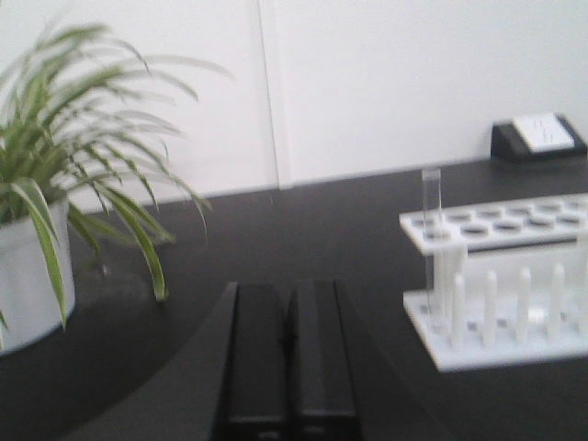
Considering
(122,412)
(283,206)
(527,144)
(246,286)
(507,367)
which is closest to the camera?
(122,412)

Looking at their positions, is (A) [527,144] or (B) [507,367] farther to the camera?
(A) [527,144]

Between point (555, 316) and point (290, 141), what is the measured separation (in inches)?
22.72

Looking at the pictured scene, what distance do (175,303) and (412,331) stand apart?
0.253 metres

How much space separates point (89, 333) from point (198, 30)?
54.1cm

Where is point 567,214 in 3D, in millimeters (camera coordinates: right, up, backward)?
(254, -11, -408)

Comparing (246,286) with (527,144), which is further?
(527,144)

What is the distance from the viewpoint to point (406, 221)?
1.420ft

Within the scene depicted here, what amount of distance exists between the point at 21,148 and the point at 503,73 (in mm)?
843

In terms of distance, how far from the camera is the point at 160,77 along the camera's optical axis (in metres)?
0.804

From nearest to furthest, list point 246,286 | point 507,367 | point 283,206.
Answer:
point 246,286
point 507,367
point 283,206

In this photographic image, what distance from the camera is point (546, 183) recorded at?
2.515ft

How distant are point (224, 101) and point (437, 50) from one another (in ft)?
1.351

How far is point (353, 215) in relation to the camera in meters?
0.708

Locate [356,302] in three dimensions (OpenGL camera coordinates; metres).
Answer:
(0.076, -0.105, -0.474)

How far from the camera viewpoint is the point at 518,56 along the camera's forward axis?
0.882 m

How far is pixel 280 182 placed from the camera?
2.915ft

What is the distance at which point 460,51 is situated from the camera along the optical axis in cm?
86.3

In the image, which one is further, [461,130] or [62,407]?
[461,130]

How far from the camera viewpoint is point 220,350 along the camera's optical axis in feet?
0.281

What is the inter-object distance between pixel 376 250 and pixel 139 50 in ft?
1.744

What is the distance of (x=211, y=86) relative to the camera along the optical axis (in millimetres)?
820

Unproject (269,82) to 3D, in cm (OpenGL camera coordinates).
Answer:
(-2.5, 22.0, -83.0)
